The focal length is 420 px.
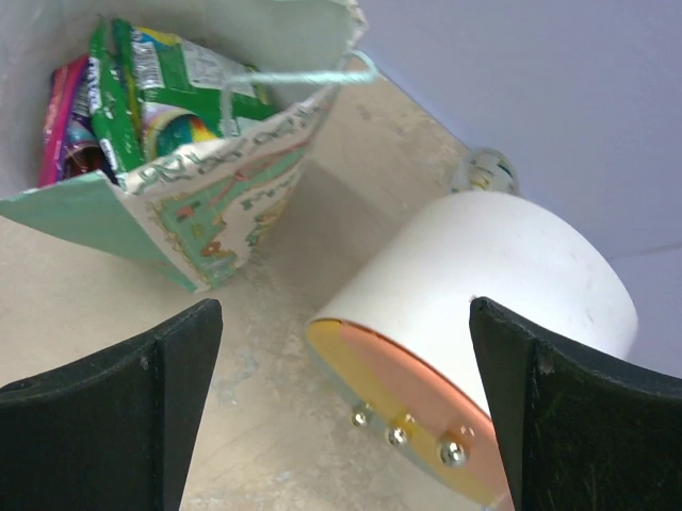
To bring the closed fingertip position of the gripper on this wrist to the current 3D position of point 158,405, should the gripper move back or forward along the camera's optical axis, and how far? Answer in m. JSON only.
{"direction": "back", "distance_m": 0.049}

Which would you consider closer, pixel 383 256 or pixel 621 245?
pixel 383 256

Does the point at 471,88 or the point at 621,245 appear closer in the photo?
the point at 471,88

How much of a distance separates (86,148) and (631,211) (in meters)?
0.652

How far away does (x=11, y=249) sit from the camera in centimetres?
38.3

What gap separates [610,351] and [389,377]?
168mm

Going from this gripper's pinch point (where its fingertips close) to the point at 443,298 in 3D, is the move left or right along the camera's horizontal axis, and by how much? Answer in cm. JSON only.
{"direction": "right", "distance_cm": 6.6}

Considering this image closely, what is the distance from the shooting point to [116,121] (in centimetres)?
26.2

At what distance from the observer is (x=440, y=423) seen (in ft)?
0.939

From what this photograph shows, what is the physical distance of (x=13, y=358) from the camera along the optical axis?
368 millimetres

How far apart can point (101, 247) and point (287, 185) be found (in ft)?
0.457

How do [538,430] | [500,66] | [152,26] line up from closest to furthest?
[538,430], [152,26], [500,66]

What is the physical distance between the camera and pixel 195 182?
9.39 inches

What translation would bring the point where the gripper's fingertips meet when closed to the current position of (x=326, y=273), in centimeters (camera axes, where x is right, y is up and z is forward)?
(-2.4, 0.2, 34.7)

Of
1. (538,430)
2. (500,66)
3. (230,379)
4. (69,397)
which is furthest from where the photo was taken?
(500,66)

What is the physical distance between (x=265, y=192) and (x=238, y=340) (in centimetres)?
19.9

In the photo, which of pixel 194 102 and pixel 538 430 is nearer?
pixel 538 430

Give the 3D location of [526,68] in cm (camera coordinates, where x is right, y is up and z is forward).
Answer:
(21.4, 23.1, 49.7)

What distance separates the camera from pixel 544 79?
0.496 meters

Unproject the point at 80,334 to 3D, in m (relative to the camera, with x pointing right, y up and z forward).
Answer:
(-0.253, -0.070, 0.391)

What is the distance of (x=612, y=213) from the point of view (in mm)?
603

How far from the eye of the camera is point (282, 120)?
23.2 cm

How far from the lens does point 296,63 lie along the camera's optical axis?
34.3 cm

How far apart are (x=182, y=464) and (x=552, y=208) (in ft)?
2.191

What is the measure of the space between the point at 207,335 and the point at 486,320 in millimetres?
89

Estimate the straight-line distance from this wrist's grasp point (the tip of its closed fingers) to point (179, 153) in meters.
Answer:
0.137

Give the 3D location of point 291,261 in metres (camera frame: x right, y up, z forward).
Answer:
(-0.065, 0.000, 0.483)
